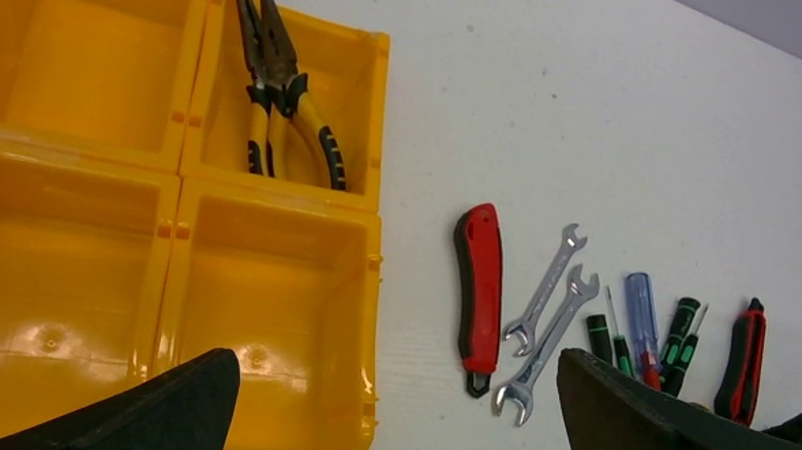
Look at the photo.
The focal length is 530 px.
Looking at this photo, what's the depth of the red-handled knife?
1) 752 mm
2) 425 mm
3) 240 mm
2
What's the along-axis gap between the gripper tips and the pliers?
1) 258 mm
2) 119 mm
1
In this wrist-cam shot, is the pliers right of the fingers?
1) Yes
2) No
2
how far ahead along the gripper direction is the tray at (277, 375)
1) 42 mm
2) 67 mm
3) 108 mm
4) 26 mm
3
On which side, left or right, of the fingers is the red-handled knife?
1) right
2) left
1
